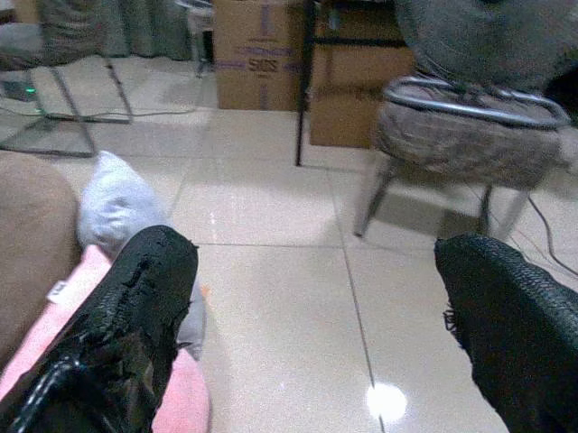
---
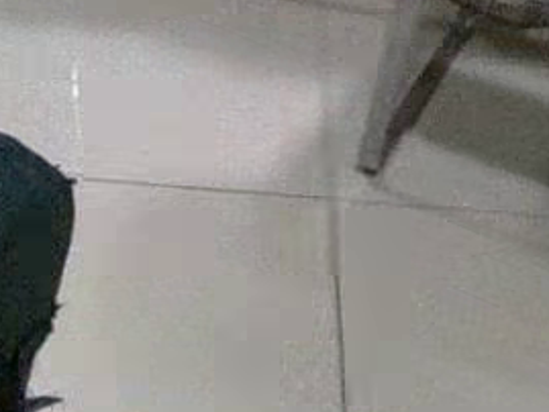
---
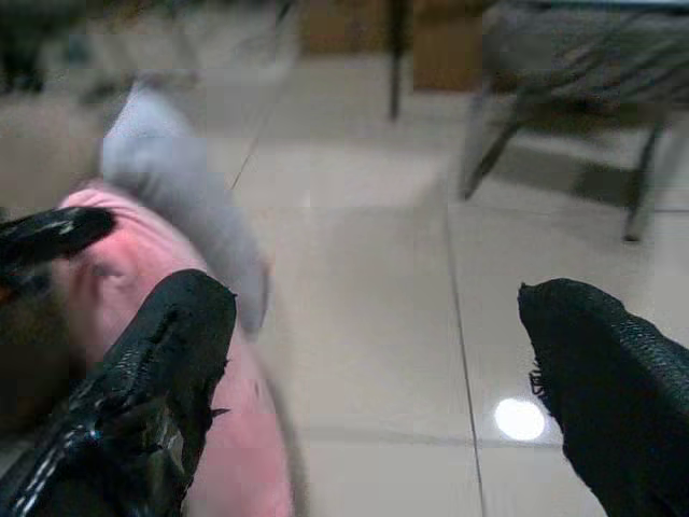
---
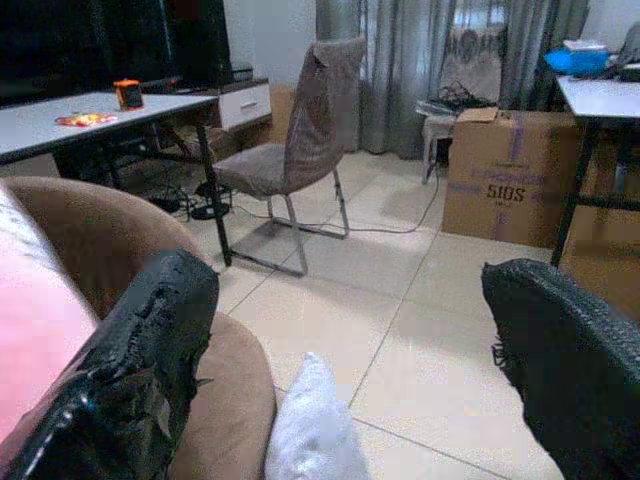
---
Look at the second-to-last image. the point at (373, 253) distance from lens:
0.934 meters
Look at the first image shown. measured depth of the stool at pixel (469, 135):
0.822 meters
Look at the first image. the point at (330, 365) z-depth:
0.789 meters
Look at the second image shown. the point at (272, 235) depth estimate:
1.012 meters
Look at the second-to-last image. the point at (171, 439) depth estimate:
0.067 meters
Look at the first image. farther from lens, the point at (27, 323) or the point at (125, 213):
the point at (125, 213)
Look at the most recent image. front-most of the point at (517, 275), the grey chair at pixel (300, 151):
the point at (517, 275)
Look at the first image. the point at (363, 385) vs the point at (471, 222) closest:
the point at (363, 385)
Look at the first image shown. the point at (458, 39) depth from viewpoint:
0.840 meters
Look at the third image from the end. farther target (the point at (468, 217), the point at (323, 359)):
the point at (468, 217)
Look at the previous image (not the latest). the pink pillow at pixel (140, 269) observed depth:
0.467 meters
